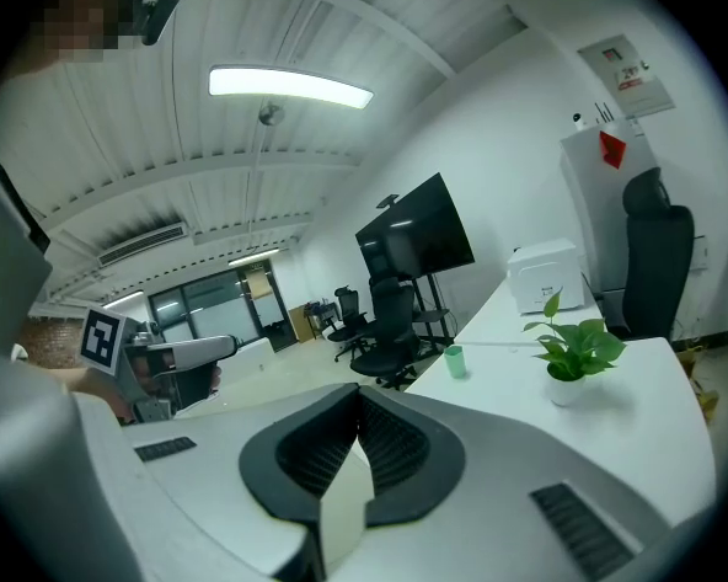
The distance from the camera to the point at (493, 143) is 115 centimeters.
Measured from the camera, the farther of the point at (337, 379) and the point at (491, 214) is the point at (337, 379).
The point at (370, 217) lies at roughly 256 centimeters from the camera.
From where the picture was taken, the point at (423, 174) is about 176 centimeters away.
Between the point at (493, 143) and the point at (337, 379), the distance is 309 centimeters.
